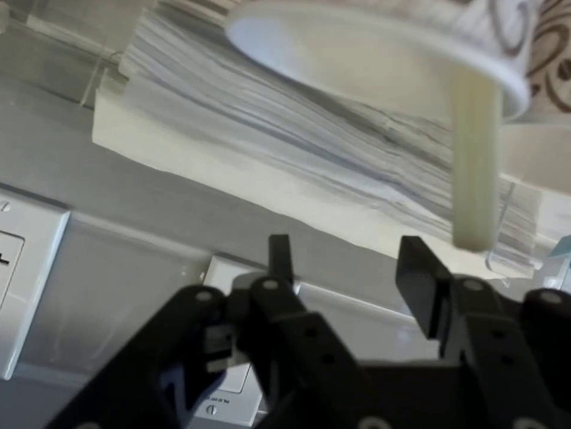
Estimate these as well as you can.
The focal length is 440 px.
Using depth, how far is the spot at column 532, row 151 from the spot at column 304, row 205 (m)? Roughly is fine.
~0.10 m
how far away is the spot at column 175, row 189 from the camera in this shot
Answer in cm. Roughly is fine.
Approximately 29 cm.
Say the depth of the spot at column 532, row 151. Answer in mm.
Roughly 191 mm from the viewpoint.
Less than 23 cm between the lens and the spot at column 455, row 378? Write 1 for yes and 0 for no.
1
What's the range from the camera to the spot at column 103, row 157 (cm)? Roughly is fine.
Roughly 27 cm.
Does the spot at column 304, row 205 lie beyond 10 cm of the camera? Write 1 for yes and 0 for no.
1
